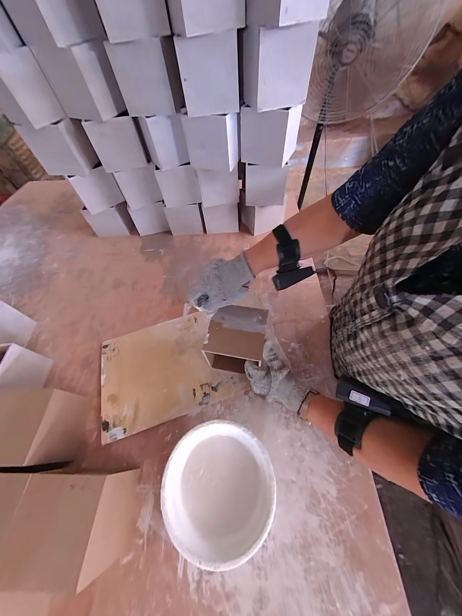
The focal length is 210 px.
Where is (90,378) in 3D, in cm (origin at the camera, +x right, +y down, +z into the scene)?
(-32.6, 16.5, 49.3)

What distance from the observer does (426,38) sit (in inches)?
57.44

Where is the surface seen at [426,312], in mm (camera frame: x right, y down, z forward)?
(158, 4, 171)

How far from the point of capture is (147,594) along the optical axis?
316 mm

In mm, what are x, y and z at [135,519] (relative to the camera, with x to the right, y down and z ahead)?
(-160, 355, 356)

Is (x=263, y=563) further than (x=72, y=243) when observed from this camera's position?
No

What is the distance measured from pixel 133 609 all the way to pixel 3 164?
271.4 cm

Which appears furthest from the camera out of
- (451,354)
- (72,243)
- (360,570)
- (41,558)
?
(72,243)

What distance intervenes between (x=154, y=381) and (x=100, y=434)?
0.135m

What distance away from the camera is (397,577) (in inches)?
11.90

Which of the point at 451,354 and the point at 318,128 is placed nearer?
the point at 451,354

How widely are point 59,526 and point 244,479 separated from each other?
259mm

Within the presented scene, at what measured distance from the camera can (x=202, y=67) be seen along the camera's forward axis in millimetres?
398

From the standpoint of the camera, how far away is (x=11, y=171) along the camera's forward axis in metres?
1.772

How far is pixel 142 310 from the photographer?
581mm

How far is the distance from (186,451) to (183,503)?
0.069 metres

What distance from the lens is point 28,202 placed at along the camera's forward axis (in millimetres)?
923

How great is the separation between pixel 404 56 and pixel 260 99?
2.110 m

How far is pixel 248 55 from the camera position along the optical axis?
1.303 ft

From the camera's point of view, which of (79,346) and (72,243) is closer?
(79,346)

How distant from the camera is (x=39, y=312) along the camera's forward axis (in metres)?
0.596

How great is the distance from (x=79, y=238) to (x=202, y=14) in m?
0.688

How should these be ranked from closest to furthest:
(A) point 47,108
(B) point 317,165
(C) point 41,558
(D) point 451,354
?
(D) point 451,354, (C) point 41,558, (A) point 47,108, (B) point 317,165
